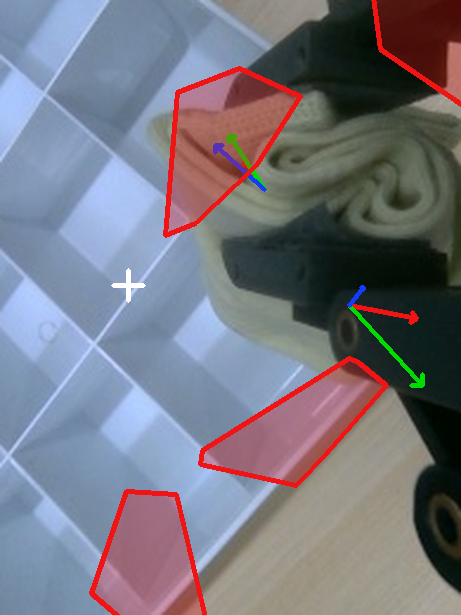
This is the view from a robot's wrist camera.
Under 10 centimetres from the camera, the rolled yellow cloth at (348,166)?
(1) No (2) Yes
(2) Yes
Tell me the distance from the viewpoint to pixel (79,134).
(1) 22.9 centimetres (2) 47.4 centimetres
(1) 22.9 centimetres
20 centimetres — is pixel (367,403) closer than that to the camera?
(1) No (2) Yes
(1) No
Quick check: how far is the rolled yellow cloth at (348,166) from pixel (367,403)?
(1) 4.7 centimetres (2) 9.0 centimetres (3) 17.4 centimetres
(3) 17.4 centimetres
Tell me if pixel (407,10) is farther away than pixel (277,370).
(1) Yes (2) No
(2) No
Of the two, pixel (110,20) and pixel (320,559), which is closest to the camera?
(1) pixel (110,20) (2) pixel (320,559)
(1) pixel (110,20)
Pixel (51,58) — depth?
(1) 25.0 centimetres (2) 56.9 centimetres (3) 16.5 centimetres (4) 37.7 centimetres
(1) 25.0 centimetres
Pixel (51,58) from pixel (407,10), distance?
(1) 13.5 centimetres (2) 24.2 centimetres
(2) 24.2 centimetres
